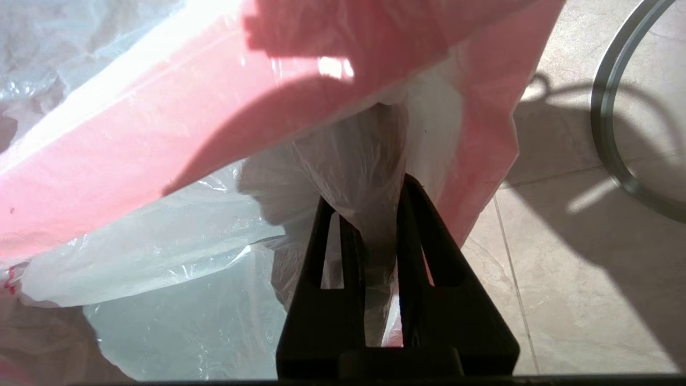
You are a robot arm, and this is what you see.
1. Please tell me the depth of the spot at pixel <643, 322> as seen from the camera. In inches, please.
15.2 inches
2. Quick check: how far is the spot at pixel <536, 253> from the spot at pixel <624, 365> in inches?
7.5 inches
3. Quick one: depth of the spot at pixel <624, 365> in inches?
16.4 inches
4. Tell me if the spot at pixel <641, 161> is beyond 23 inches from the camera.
No
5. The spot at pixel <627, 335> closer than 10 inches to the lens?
No
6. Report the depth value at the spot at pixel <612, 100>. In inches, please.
11.9 inches
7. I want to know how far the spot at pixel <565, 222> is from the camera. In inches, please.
14.4 inches
